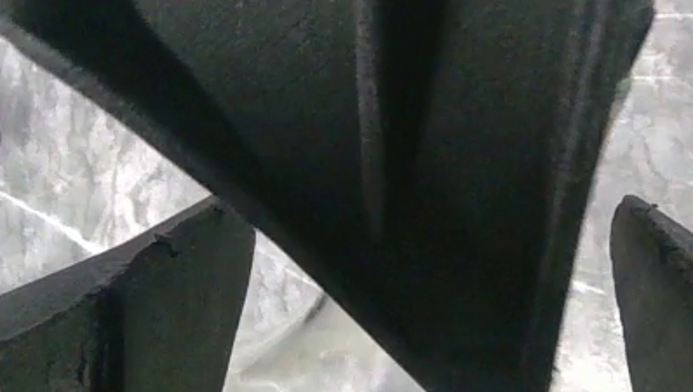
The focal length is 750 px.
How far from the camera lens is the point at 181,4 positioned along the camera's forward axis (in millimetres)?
79

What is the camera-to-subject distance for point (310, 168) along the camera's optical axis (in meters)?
0.09

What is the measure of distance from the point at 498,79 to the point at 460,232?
0.02 m

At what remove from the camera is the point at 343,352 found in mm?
276

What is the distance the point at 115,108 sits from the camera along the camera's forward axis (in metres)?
0.08

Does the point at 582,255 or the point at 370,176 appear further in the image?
the point at 582,255

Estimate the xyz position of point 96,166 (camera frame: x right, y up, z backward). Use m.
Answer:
(-0.101, 0.013, -0.328)

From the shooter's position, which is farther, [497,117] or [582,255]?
[582,255]

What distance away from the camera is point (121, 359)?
0.324ft

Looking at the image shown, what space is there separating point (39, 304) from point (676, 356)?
0.08 metres

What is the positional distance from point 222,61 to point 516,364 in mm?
52

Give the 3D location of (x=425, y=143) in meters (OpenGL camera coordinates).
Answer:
(0.009, 0.006, -0.080)

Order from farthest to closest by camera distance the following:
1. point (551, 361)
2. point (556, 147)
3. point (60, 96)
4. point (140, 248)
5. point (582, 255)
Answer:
1. point (60, 96)
2. point (582, 255)
3. point (140, 248)
4. point (551, 361)
5. point (556, 147)

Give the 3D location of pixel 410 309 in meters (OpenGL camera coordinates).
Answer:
(0.008, -0.014, -0.096)

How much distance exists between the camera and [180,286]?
11.7 centimetres

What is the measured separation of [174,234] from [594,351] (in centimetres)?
16.9

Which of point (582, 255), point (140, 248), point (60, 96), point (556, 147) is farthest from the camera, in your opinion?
point (60, 96)

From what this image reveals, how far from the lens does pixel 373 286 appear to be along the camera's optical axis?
0.10 metres

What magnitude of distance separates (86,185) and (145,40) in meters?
0.26

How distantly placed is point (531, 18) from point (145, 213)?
0.875 ft

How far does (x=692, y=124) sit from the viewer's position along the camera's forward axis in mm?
240

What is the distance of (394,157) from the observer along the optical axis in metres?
0.08

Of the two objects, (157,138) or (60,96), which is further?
(60,96)
